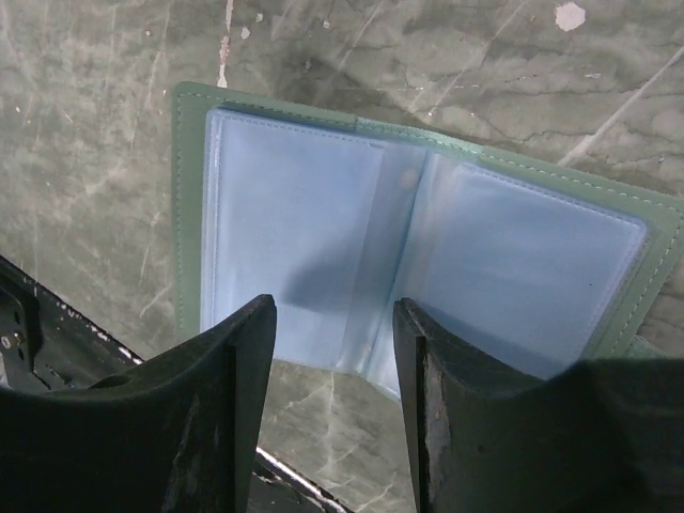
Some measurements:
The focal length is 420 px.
Q: distance between the point at (80,171) and the point at (393,289)? (in inches) Round it.
=> Roughly 8 inches.
From the camera's point of view, is the point at (335,436) or the point at (248,337) farther away?
=> The point at (335,436) is the farther one.
Please report the distance between the lens and the point at (273,45). (in inches) Round it.
=> Close to 6 inches.
So how far is the point at (273,45) from the point at (248,337)? (in inches) Round it.
=> Looks like 4 inches.
